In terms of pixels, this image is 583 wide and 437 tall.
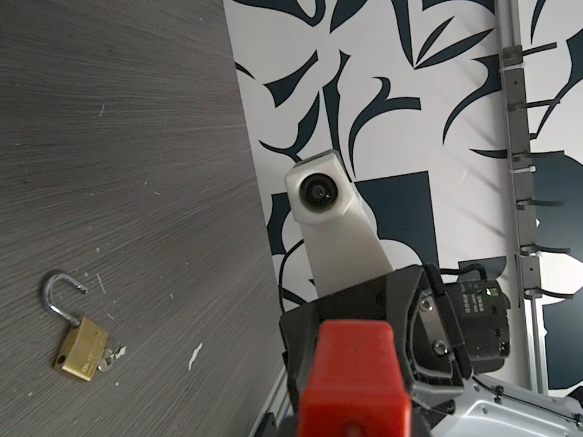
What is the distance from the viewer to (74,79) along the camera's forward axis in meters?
0.343

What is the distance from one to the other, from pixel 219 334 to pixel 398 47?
50.6 centimetres

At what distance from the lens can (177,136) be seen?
18.73 inches

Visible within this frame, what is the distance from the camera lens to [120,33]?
15.87 inches

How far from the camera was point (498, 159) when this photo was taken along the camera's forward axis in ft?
2.118

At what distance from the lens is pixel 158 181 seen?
17.00 inches

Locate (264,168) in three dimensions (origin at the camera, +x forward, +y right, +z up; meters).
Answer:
(0.757, -0.043, 0.089)

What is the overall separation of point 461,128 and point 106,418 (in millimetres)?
612

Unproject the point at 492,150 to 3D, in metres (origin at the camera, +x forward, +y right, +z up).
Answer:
(0.646, 0.349, 0.110)

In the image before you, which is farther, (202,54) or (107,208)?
(202,54)

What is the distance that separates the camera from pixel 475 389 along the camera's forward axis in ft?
1.062

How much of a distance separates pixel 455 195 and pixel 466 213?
0.119 feet

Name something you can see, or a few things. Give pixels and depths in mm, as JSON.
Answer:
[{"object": "red padlock", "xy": [354, 414], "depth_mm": 73}]

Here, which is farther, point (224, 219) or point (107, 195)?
point (224, 219)

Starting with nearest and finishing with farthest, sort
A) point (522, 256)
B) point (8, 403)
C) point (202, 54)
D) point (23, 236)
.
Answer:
point (8, 403)
point (23, 236)
point (202, 54)
point (522, 256)

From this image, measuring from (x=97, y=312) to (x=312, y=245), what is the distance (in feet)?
0.649

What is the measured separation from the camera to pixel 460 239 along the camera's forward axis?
690 mm

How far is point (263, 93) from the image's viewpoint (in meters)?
0.728
